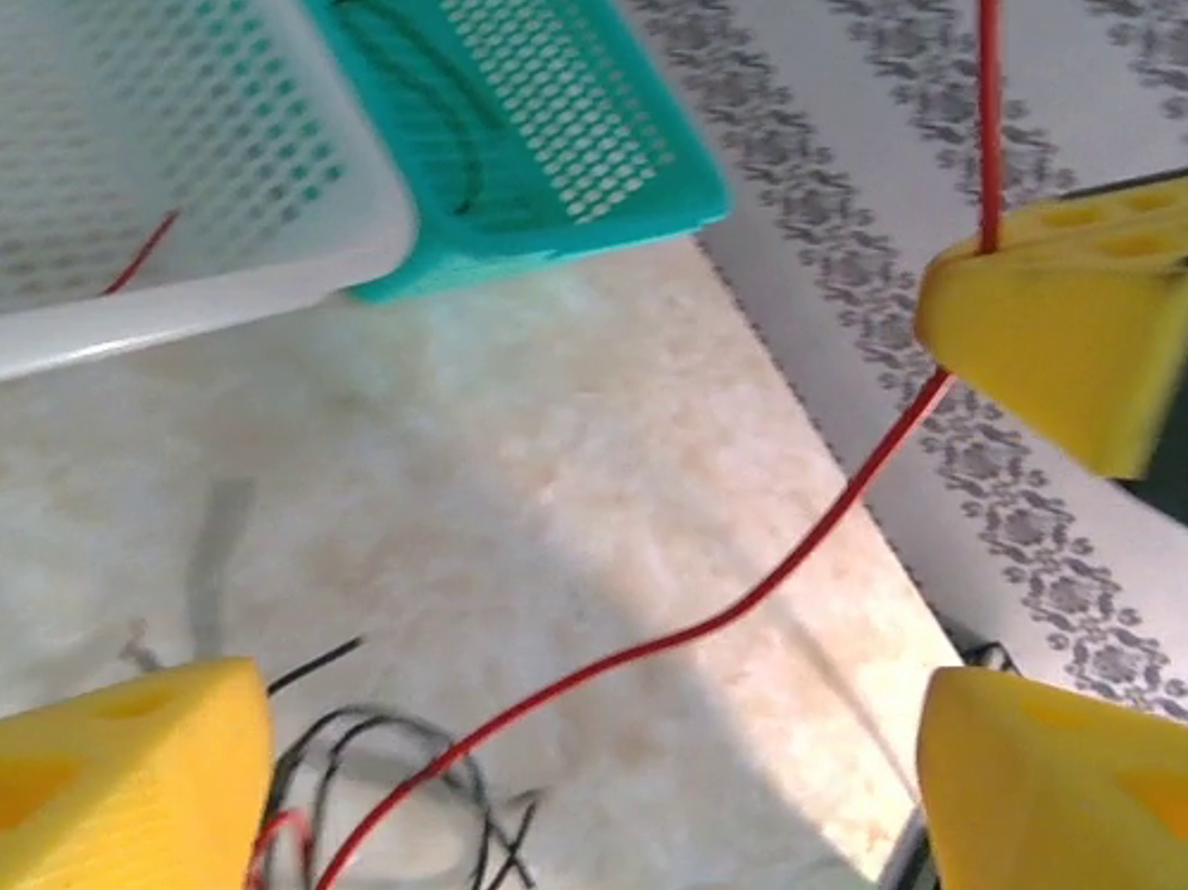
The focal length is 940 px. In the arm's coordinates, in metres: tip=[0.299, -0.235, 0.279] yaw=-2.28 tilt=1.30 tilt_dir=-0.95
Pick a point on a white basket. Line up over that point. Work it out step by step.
White basket: pixel (82, 51)
Where the gripper would land: below the picture
Gap right in the picture ≈ -0.099 m
Gap up in the picture ≈ 0.344 m
Picture right, in the arm's axes = (cos(yaw), sin(yaw)) = (cos(-2.28), sin(-2.28)) = (-0.651, -0.759)
Picture up, in the arm's axes = (-sin(yaw), cos(yaw)) = (0.759, -0.651)
Move = gap right * picture right + gap up * picture up = -0.099 * (-0.651, -0.759) + 0.344 * (0.759, -0.651) = (0.326, -0.149) m
Target = tip + move = (0.299, -0.235) + (0.326, -0.149) = (0.625, -0.384) m
Length of the move = sqrt(0.326^2 + (-0.149)^2) = 0.358 m
Already lined up (within 0.02 m)? 0.358 >= 0.02, so no
